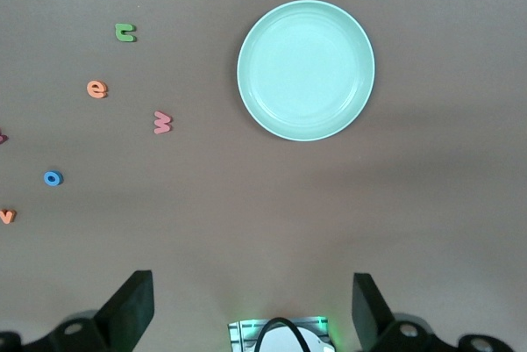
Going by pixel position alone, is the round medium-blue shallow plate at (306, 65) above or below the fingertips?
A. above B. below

A.

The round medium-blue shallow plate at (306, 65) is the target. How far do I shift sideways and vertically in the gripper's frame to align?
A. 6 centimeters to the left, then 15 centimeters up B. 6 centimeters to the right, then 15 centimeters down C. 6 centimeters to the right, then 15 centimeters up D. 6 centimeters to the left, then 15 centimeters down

C.

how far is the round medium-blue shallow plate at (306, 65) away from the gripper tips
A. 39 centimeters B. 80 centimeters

A.

